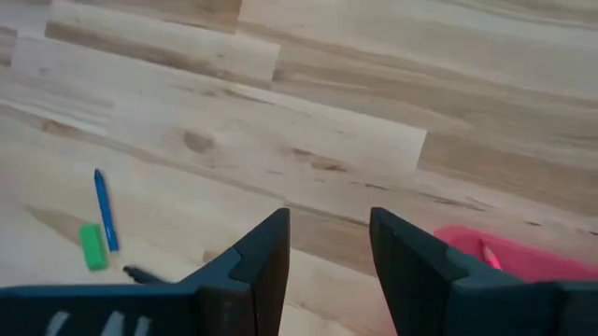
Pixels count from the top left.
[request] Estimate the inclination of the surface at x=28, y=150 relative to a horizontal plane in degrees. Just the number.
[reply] 0
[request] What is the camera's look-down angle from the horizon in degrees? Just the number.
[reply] 76
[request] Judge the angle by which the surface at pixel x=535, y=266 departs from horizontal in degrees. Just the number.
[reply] 4
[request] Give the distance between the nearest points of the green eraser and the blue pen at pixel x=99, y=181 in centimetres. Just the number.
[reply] 0.9
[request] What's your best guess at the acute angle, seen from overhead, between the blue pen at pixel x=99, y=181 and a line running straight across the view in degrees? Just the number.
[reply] 74
